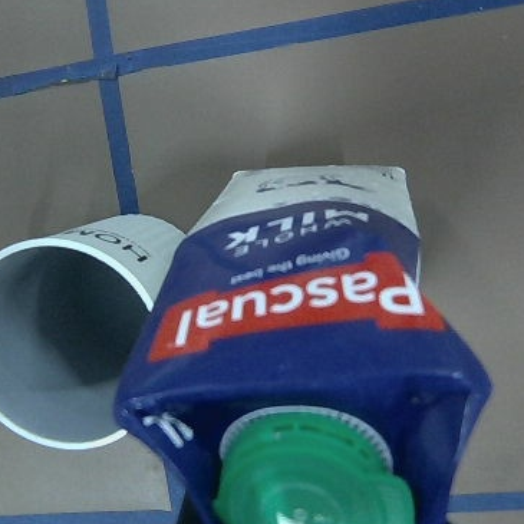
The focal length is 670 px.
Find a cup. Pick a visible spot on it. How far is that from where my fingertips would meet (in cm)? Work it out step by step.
Where the fingertips would meet: pixel (294, 500), depth: about 16.0 cm
Cup: pixel (46, 317), depth: about 30.8 cm
Forward = object depth - fingertip depth = 30.8 - 16.0 = 14.8 cm
Right of the fingertips: about -10.4 cm
Down from the fingertips: about -3.1 cm
Straight-line distance = sqrt(forward^2 + right^2 + down^2) = sqrt(14.8^2 + (-10.4)^2 + (-3.1)^2) = 18.4 cm
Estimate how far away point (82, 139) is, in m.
0.332
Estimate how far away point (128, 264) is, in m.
0.241
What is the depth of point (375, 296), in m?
0.132
